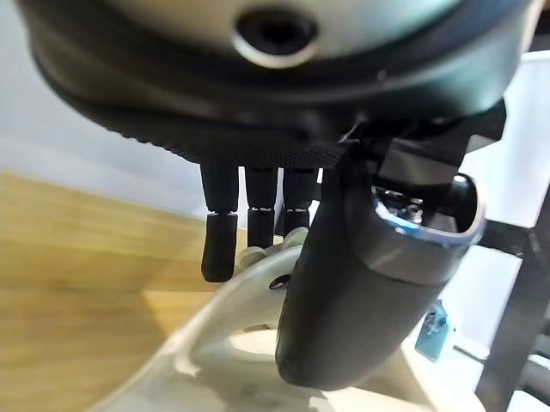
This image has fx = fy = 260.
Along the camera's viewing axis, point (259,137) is 6.1 cm out.
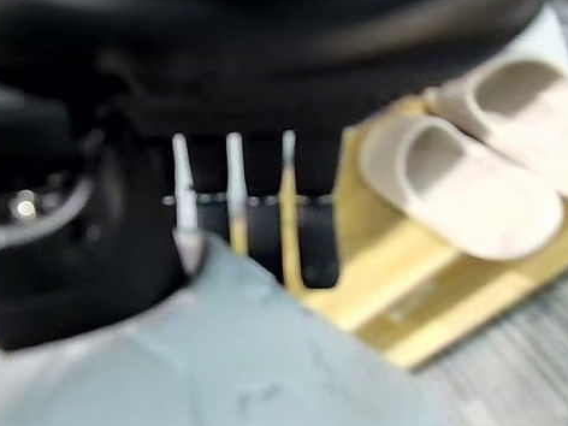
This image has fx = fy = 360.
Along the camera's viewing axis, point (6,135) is 5.2 cm out.
